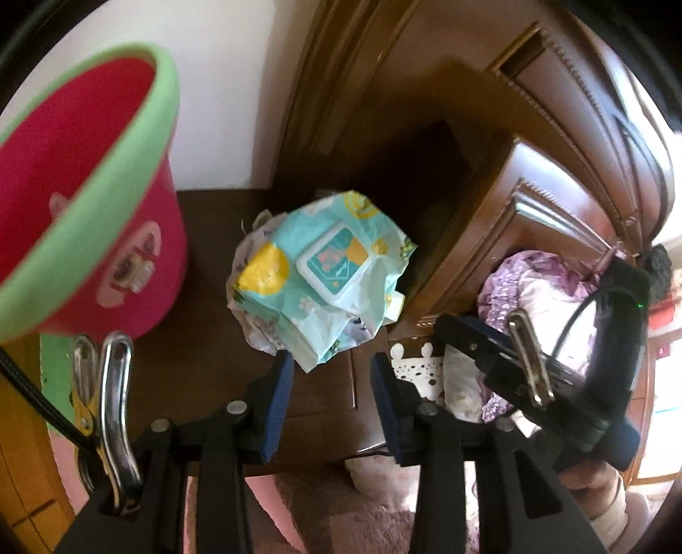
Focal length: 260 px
Prompt: Depth of the spot at pixel (127, 293) from the viewer? A rough figure will do.
Response: The depth is 6 inches.

Prompt: In this picture, how far from the camera is the spot at pixel (380, 164)? A rough figure will do.
Response: The camera is 11 inches from the spot at pixel (380, 164).

Prompt: From the camera's point of view, which is nearer: the spot at pixel (355, 457) or the spot at pixel (269, 294)?
Response: The spot at pixel (269, 294), it seems.

Prompt: Let me know whether the spot at pixel (262, 117) is farther from the camera than 6 inches.
Response: Yes.

Prompt: Q: distance between the spot at pixel (126, 316) and the spot at pixel (355, 457)? A rough figure will do.
Response: roughly 13 inches

Prompt: 4 inches — is the spot at pixel (304, 305) closer than that to the camera?
Response: No.

Prompt: What's the distance to the spot at pixel (126, 316) from the camera position? A rough figure will do.
Response: About 7 inches from the camera.

Prompt: Tell me how far it is between the spot at pixel (269, 294) and the spot at pixel (127, 293). A rough figure will do.
Response: About 5 inches, straight-line.

